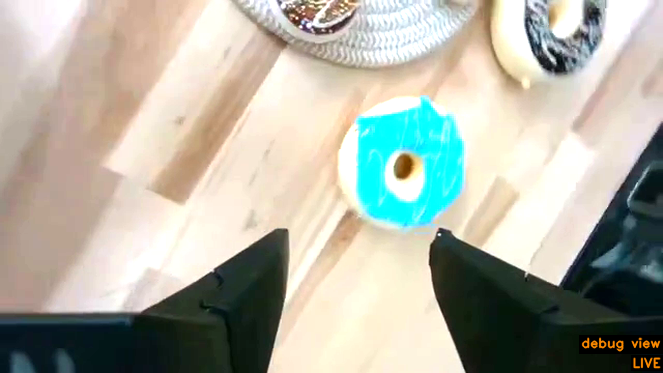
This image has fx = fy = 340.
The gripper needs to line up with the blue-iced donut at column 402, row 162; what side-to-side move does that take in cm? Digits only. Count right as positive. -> 3
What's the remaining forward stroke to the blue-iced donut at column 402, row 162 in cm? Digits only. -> 12
